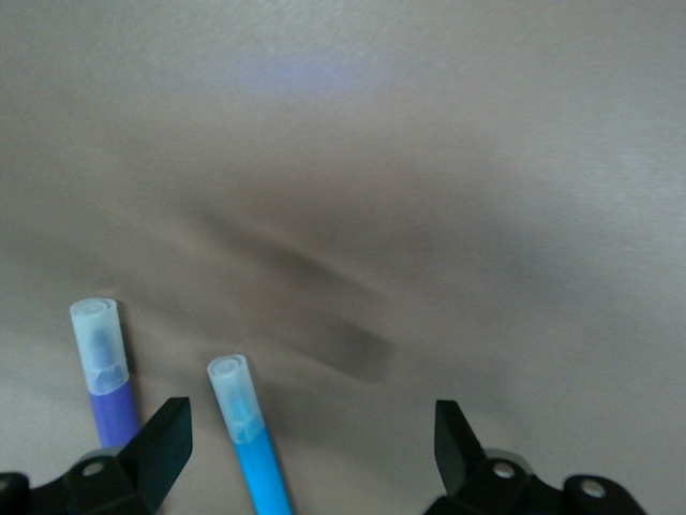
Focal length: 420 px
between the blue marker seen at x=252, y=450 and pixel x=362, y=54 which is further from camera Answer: the blue marker seen at x=252, y=450
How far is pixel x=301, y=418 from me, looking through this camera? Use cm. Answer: about 18.2 cm
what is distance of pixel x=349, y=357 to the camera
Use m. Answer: about 0.170 m
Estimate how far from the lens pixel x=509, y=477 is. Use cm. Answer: about 10.1 cm
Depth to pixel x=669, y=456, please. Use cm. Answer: about 19.0 cm
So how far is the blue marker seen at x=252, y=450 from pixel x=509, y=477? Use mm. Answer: about 113 mm
